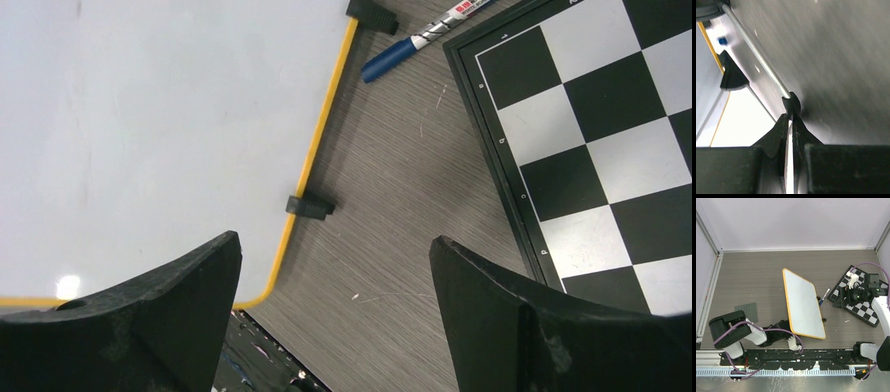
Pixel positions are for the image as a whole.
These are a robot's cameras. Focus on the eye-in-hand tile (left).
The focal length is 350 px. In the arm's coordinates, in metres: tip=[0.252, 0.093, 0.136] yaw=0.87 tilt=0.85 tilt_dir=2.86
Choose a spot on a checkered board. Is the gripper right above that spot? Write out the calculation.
Checkered board: at (603, 121)
Going straight down, the gripper lands at: (409, 207)
Gap right in the picture ≈ 0.111 m
Gap up in the picture ≈ 0.056 m
Picture right, in the arm's axes = (cos(yaw), sin(yaw)) = (cos(0.87), sin(0.87)) = (0.645, 0.764)
Picture up, in the arm's axes = (-sin(yaw), cos(yaw)) = (-0.764, 0.645)
Move = gap right × picture right + gap up × picture up = 0.111 × (0.645, 0.764) + 0.056 × (-0.764, 0.645) = (0.029, 0.121) m
Target = tip + move = (0.252, 0.093) + (0.029, 0.121) = (0.281, 0.214) m
Length of the move = √(0.029² + 0.121²) = 0.124 m
Lined up (within 0.02 m)? 0.124 ≥ 0.02, so no
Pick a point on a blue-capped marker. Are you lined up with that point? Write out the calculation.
Blue-capped marker: at (420, 39)
Going straight down, the gripper lands at: (409, 207)
Gap right in the picture ≈ 0.009 m
Gap up in the picture ≈ 0.115 m
Picture right, in the arm's axes = (cos(yaw), sin(yaw)) = (cos(0.87), sin(0.87)) = (0.645, 0.764)
Picture up, in the arm's axes = (-sin(yaw), cos(yaw)) = (-0.764, 0.645)
Move = gap right × picture right + gap up × picture up = 0.009 × (0.645, 0.764) + 0.115 × (-0.764, 0.645) = (-0.082, 0.081) m
Target = tip + move = (0.252, 0.093) + (-0.082, 0.081) = (0.170, 0.174) m
Length of the move = √((-0.082)² + 0.081²) = 0.115 m
Lined up (within 0.02 m)? 0.115 ≥ 0.02, so no
